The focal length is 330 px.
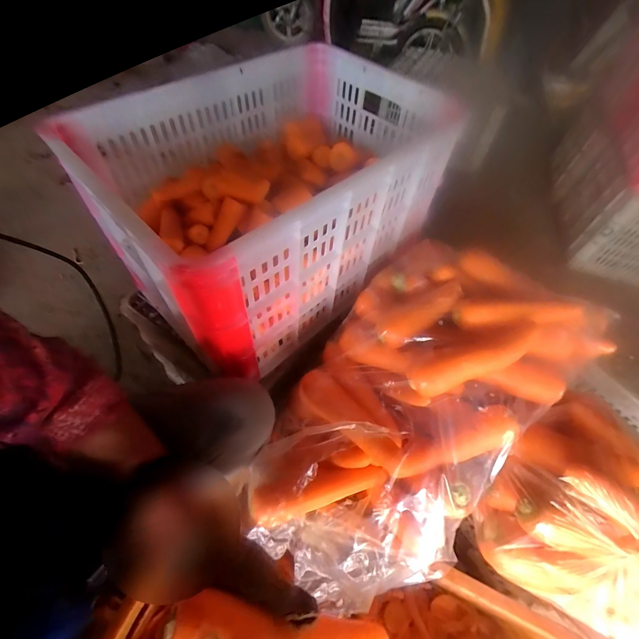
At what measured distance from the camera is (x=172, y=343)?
62.1 centimetres

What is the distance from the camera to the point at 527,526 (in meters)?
0.342

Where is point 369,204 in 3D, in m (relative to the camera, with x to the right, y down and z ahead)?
(0.069, -0.156, 0.450)

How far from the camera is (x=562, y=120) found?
1.358m

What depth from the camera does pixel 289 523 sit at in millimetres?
390

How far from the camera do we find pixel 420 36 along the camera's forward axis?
5.195ft

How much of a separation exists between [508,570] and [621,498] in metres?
0.137

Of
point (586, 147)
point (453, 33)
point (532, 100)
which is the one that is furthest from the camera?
point (453, 33)

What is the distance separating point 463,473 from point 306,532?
0.707 feet

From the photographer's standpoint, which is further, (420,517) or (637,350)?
(637,350)

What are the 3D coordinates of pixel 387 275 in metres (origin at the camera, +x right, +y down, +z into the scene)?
(0.106, -0.068, 0.513)

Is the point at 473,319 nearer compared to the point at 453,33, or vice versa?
the point at 473,319

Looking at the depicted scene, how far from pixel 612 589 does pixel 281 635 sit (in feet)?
1.096

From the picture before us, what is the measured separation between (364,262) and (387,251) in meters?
0.073

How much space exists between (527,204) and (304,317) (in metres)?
1.061

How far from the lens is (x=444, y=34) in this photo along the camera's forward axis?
63.61 inches

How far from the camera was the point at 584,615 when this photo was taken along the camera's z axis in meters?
0.345

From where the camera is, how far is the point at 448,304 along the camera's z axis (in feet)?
1.456

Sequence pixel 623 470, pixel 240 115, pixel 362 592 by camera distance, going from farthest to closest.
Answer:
pixel 240 115, pixel 362 592, pixel 623 470

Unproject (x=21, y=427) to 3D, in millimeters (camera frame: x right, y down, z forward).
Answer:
(-227, 82, 252)

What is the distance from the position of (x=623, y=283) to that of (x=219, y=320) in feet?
4.425

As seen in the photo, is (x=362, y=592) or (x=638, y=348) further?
(x=638, y=348)

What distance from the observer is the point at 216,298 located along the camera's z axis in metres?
0.336
